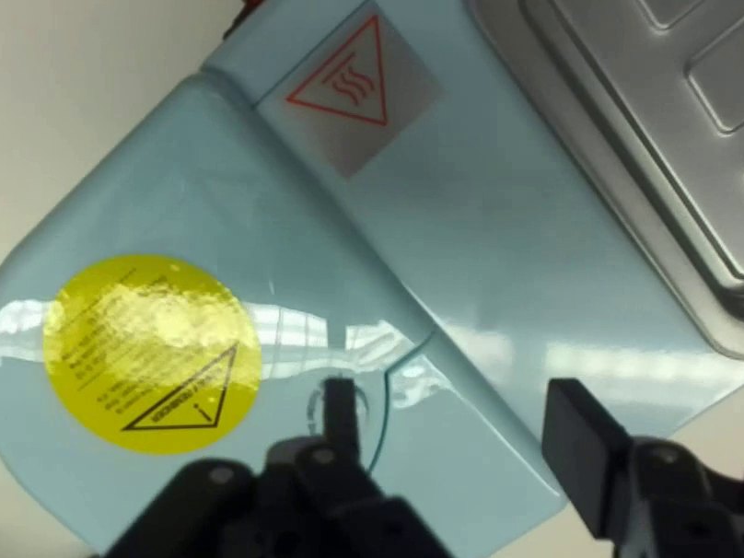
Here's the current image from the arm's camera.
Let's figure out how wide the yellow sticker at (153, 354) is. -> 65 millimeters.
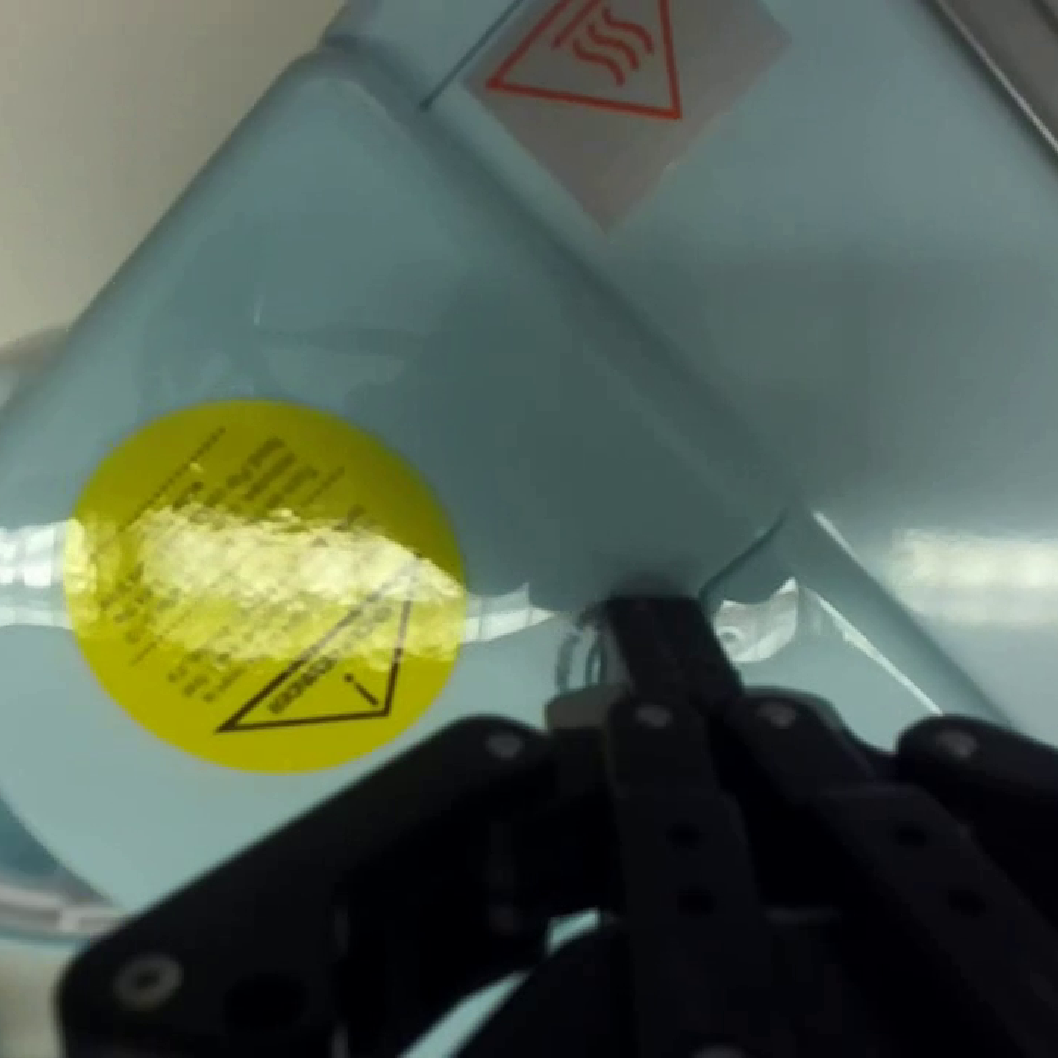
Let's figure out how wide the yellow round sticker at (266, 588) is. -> 65 millimeters.
